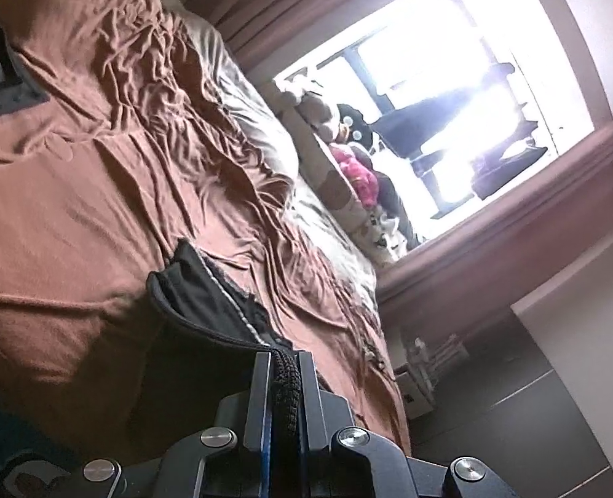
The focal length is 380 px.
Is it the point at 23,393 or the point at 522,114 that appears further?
the point at 522,114

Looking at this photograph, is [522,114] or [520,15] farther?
[522,114]

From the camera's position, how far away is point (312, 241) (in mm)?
1325

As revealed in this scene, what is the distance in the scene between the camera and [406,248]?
2335 millimetres

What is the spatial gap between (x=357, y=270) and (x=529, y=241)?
111.3cm

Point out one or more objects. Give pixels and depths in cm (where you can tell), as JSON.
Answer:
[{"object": "thick ribbed waistband", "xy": [286, 385]}, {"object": "rumpled brown bedspread", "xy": [43, 217], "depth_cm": 35.0}]

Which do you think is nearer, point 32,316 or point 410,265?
point 32,316

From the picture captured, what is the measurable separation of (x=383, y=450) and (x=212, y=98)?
114.6 cm

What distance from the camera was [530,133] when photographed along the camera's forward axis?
2.19 m

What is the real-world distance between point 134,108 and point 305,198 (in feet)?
3.17

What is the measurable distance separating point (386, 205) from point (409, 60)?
3.387 feet

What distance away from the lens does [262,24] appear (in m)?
1.56

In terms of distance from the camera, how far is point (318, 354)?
89.2 centimetres

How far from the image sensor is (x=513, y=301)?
213.2 centimetres

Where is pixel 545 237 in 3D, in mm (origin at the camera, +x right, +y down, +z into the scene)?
(1445, -83, 1934)

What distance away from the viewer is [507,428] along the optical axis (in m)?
1.57

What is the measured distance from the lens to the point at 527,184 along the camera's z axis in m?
1.88

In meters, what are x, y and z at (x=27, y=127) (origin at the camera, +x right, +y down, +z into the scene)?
(-0.367, -0.167, 0.380)
